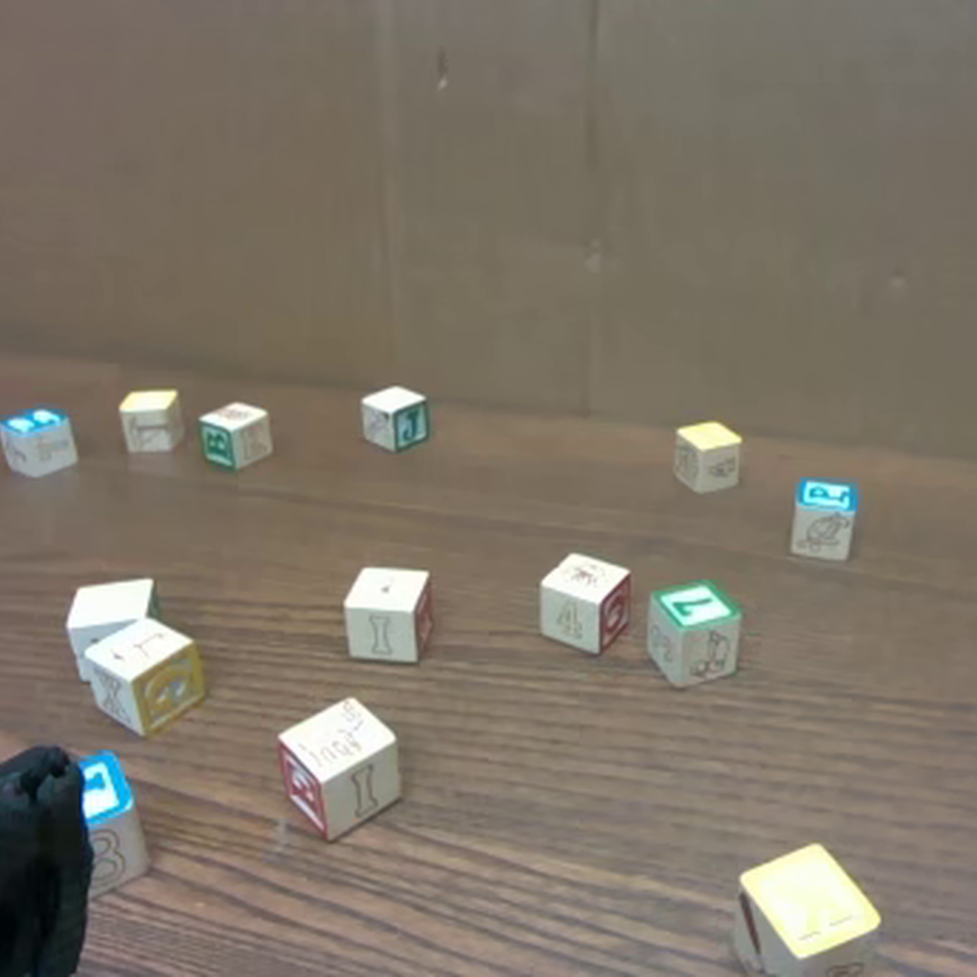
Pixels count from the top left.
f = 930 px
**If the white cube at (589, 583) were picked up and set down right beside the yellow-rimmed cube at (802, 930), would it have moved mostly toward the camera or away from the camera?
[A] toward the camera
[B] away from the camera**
[A]

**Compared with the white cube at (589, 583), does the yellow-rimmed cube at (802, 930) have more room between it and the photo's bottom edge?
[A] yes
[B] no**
[B]

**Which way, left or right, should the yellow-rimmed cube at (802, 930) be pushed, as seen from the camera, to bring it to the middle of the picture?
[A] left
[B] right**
[A]

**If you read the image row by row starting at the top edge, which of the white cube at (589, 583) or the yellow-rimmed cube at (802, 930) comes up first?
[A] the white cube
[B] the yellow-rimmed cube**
[A]

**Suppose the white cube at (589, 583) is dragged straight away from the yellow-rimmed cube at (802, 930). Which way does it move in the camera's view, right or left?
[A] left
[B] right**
[A]

